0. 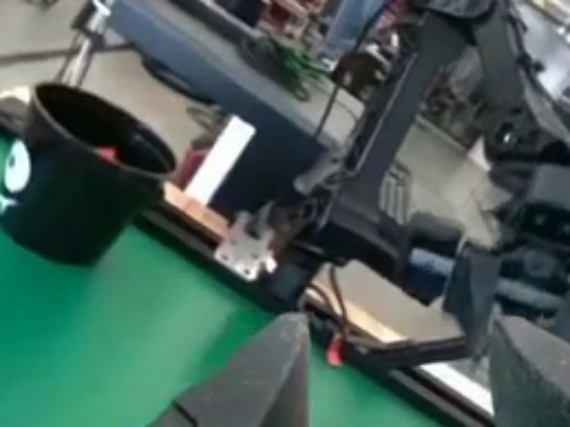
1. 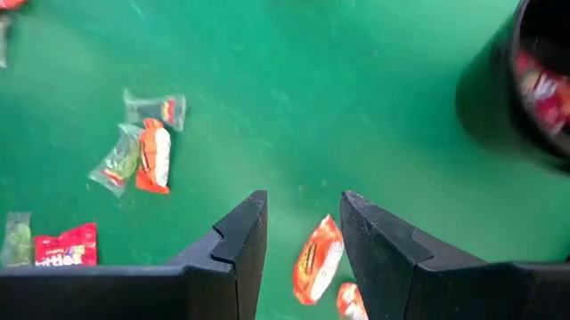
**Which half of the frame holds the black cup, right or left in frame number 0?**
left

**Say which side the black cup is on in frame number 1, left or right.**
right

